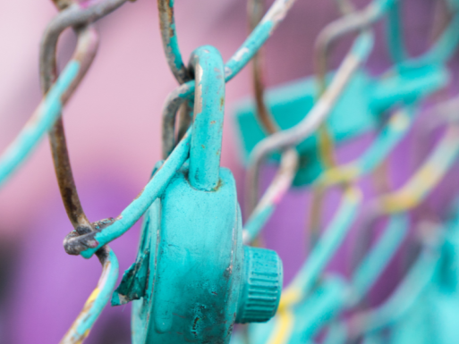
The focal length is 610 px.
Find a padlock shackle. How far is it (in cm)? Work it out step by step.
Location: (208, 119)
Edge pixels: (204, 190), (209, 46)
Apparent size = sqrt((209 - 204)**2 + (190 - 46)**2) = 144 px
Physical size ~ 3.6 cm
Distance = focal length * physical size / apparent size = 610 * 3.6 / 144 = 15.2 cm
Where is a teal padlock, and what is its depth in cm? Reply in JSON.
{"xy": [199, 250], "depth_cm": 15.0}
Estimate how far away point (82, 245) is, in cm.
14.5
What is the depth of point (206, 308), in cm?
15.4
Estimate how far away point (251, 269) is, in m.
0.172
